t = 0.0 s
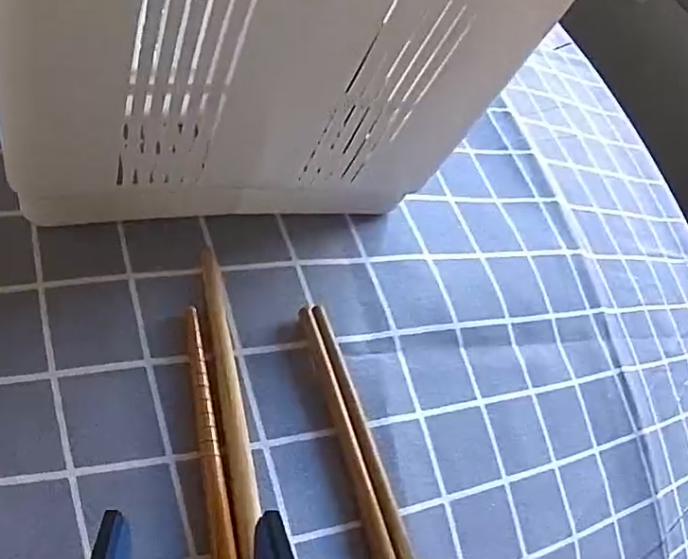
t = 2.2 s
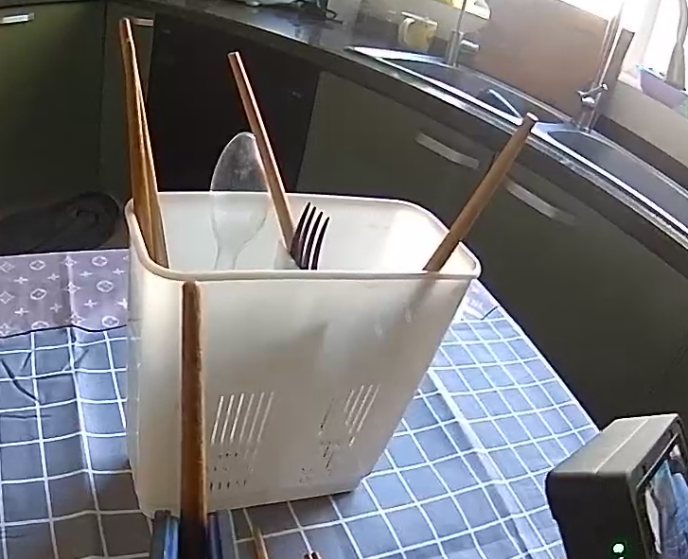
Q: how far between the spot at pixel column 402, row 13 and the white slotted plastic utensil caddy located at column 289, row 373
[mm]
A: 1550 millimeters.
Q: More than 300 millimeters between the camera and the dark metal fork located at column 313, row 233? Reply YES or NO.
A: NO.
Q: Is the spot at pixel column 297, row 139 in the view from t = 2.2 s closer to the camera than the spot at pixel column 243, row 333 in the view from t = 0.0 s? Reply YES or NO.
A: NO.
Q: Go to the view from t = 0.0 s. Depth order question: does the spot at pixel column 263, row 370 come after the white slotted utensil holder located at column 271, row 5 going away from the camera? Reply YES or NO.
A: YES.
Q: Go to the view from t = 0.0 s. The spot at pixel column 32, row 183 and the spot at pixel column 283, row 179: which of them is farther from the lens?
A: The spot at pixel column 283, row 179.
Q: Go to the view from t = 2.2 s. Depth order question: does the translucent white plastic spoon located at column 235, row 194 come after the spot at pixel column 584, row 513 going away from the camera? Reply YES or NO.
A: YES.
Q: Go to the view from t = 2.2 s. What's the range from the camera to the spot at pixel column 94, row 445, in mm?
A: 300 millimeters.
